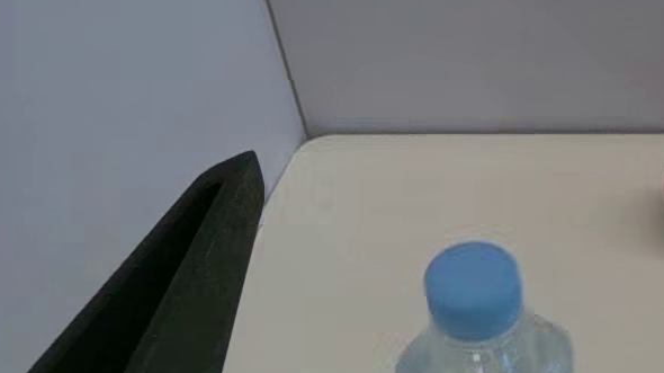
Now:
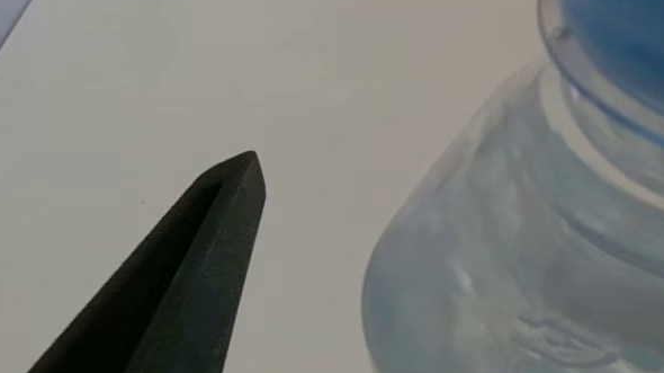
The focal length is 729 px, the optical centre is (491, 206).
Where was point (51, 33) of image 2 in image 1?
[286, 215]
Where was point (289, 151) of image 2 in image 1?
[405, 295]
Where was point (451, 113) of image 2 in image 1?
hidden
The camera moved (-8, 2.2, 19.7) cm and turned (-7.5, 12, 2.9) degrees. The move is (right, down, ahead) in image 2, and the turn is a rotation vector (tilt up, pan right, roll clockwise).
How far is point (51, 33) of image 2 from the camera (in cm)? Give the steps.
Match in image 1: (286, 215)
Lens distortion: small
Without the rotation = (286, 215) rotated by (7.5, -12, -2.9) degrees = (104, 131)
Parallax in y = 131 - 33 = 98 px
Pixels from centre = 131 - 206 = -75 px
Depth = (focal length × move down - pixels from centre × move ahead) / parallax = (729 × 2.2 - (-75) × 19.7) / 98 = (1603.8 - (-1477.5)) / 98 = 3081.3 / 98 = 31.4 cm
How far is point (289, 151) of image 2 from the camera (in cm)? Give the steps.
Match in image 1: (405, 295)
Lens distortion: small
Without the rotation = (405, 295) rotated by (7.5, -12, -2.9) degrees = (248, 209)
Parallax in y = 209 - 151 = 58 px
Pixels from centre = 209 - 206 = 3 px
Depth = (focal length × move down - pixels from centre × move ahead) / parallax = (729 × 2.2 - 3 × 19.7) / 58 = (1603.8 - 59.1) / 58 = 1544.7 / 58 = 26.6 cm
